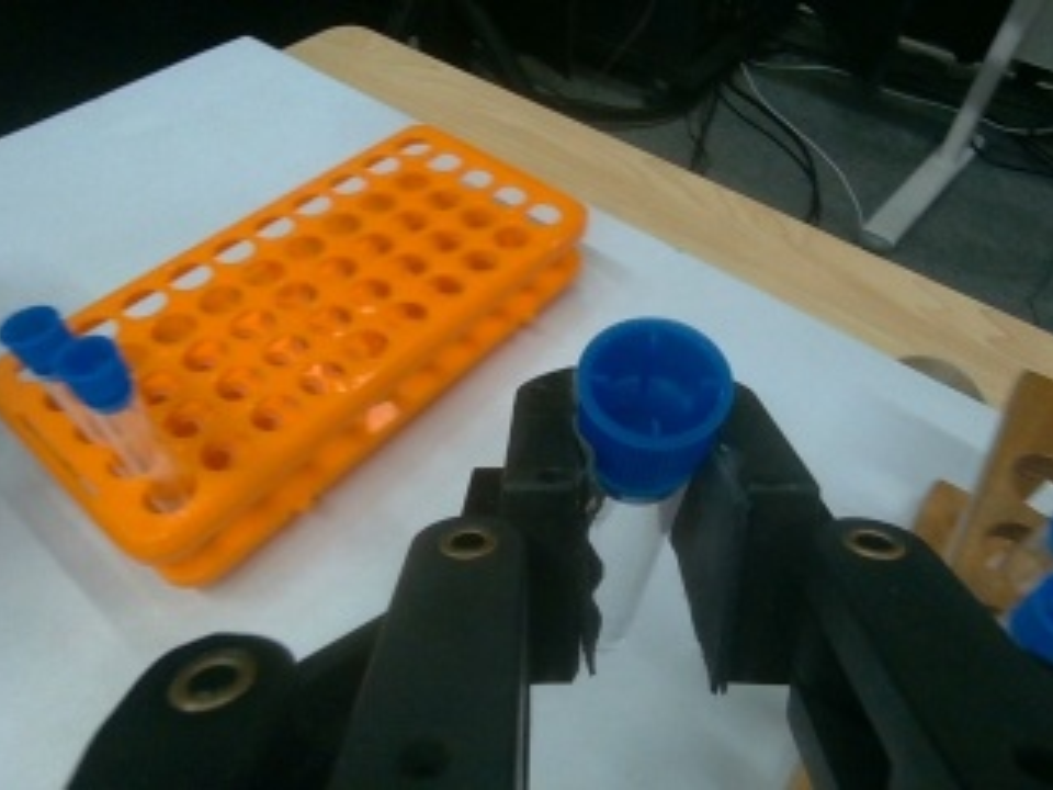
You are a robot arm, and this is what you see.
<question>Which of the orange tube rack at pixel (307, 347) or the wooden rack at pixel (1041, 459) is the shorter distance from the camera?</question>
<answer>the wooden rack</answer>
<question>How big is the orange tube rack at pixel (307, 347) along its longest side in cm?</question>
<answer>24.0 cm</answer>
